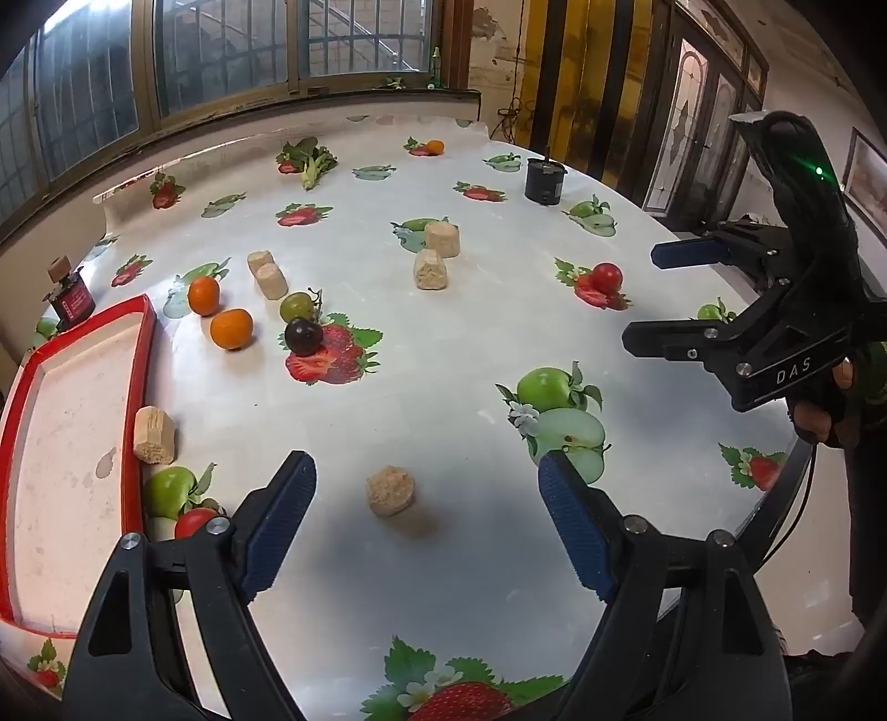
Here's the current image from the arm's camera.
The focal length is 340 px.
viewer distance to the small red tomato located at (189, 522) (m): 0.131
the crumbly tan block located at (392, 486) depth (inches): 6.5
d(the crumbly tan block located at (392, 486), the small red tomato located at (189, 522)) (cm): 11.2
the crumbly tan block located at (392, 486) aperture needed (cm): 2.4
